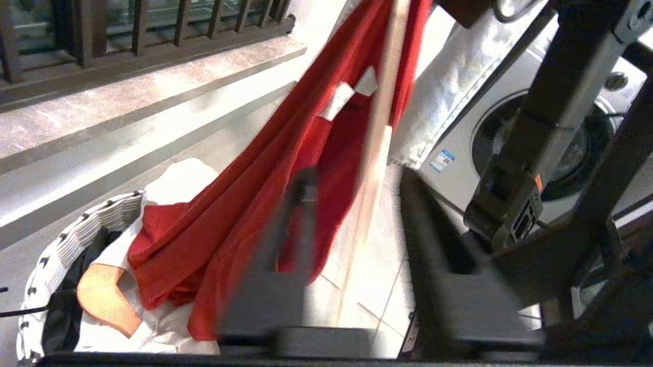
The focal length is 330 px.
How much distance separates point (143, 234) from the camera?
1.558 feet

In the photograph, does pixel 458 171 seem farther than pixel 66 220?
Yes

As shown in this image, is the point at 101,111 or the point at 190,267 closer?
the point at 190,267

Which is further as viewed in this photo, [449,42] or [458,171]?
[458,171]

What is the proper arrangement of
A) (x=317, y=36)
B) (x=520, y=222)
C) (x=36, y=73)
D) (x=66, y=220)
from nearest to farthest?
(x=520, y=222) < (x=36, y=73) < (x=66, y=220) < (x=317, y=36)

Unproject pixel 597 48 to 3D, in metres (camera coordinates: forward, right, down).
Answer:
(0.354, 0.294, -0.154)

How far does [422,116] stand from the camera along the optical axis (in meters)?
0.726

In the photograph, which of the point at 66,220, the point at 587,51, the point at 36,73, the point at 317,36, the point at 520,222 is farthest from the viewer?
the point at 317,36

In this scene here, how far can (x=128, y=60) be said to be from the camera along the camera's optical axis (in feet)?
2.525

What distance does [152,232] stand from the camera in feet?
1.526

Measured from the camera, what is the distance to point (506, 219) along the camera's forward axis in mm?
485

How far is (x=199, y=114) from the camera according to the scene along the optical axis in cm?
107.1

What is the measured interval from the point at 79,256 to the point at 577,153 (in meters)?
1.597

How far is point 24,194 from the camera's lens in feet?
2.230

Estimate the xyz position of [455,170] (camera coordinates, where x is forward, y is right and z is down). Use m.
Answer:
(1.538, 0.600, -0.088)

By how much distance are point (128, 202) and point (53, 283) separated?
151 mm

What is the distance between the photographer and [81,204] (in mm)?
830

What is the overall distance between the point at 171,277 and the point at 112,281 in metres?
0.118

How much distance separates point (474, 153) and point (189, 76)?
1.188 metres

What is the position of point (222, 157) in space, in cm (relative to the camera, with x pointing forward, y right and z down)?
(116.4, -37.4, -11.2)

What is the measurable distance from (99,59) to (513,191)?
0.868m

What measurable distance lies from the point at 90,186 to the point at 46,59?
1.003 ft

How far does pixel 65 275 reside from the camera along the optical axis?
48.7 centimetres
